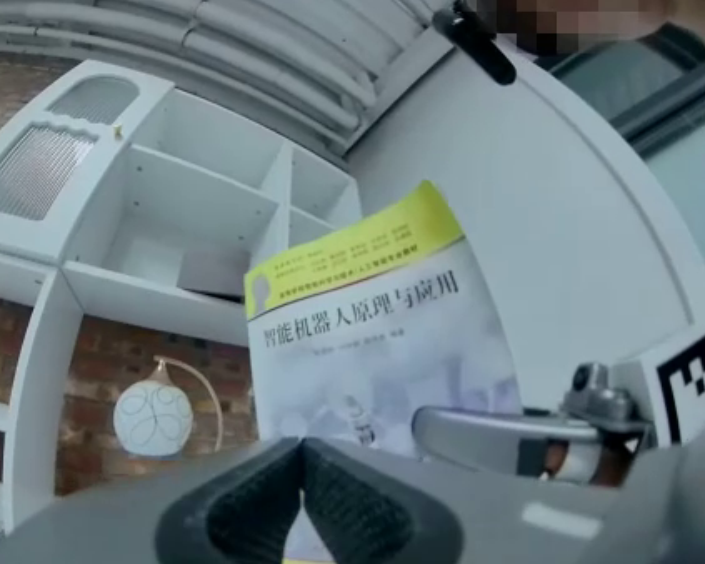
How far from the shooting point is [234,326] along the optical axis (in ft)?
1.631

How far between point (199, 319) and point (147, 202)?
37.7 centimetres

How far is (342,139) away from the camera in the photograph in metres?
1.428

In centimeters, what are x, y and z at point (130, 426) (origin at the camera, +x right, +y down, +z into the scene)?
(-31.1, 20.6, 23.4)

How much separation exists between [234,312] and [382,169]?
1266mm

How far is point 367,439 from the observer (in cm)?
15.3

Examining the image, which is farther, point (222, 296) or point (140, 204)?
point (140, 204)

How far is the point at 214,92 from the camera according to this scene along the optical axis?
1.090 metres

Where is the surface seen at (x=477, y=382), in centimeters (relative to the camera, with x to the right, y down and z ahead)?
(8.1, 6.1, 14.9)

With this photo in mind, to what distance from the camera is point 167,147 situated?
0.668 meters

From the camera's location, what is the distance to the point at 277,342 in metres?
0.189

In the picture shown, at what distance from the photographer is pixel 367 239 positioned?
19.9cm

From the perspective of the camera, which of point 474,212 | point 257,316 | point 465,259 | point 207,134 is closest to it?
point 465,259

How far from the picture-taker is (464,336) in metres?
0.161

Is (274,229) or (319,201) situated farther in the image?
(319,201)

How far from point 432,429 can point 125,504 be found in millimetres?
150

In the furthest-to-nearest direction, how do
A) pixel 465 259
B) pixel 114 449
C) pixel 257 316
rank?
pixel 114 449, pixel 257 316, pixel 465 259

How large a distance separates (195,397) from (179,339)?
169mm

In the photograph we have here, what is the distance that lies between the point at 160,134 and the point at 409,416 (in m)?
0.961

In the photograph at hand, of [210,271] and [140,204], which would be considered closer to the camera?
[210,271]

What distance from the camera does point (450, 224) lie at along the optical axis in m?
0.177

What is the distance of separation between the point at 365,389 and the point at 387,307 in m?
0.060

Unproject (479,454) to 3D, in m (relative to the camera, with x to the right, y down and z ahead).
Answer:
(0.074, 0.090, 0.117)
